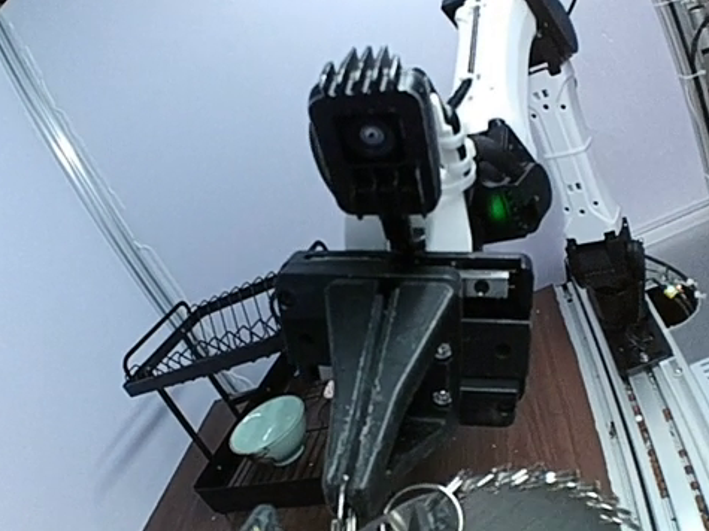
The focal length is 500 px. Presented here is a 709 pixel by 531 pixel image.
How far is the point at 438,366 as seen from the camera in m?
0.169

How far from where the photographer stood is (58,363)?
2.326ft

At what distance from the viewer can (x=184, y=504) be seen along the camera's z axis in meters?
0.721

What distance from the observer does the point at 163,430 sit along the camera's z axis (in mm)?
852

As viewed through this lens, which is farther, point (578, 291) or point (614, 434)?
point (578, 291)

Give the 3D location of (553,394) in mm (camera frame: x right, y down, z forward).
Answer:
(240, 155, 561)

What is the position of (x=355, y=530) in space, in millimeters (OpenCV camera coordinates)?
(1, 70, 120)

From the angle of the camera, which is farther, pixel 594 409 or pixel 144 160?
pixel 144 160

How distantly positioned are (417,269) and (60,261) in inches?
31.99

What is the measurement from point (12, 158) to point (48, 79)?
179 millimetres

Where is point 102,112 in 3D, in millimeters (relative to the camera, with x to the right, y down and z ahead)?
(-466, -285, 822)

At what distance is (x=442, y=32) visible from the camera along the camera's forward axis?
668 mm

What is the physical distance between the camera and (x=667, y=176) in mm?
695

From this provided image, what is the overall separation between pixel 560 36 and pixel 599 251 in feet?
0.767

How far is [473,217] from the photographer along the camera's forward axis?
0.283 meters

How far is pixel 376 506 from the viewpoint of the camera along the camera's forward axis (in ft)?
0.420

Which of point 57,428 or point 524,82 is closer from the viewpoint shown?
point 524,82

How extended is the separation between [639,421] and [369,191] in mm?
462

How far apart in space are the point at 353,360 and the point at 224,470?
0.631 meters

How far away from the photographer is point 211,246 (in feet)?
2.999

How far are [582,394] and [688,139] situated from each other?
455 millimetres

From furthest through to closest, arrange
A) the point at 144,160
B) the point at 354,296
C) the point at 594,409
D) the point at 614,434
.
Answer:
the point at 144,160 → the point at 594,409 → the point at 614,434 → the point at 354,296

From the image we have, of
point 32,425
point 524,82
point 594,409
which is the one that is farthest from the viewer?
point 32,425
